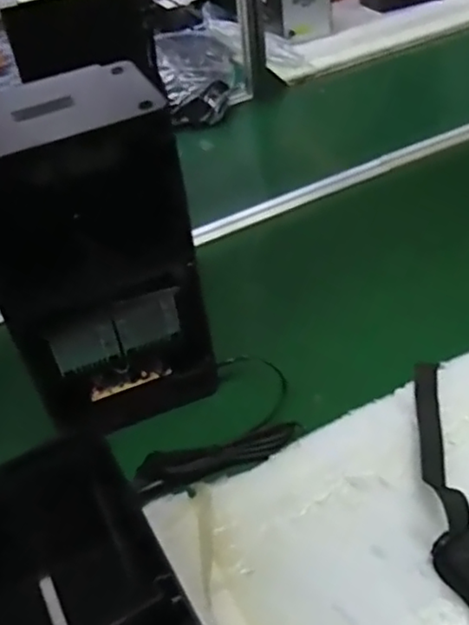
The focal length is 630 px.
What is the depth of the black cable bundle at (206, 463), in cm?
66.7
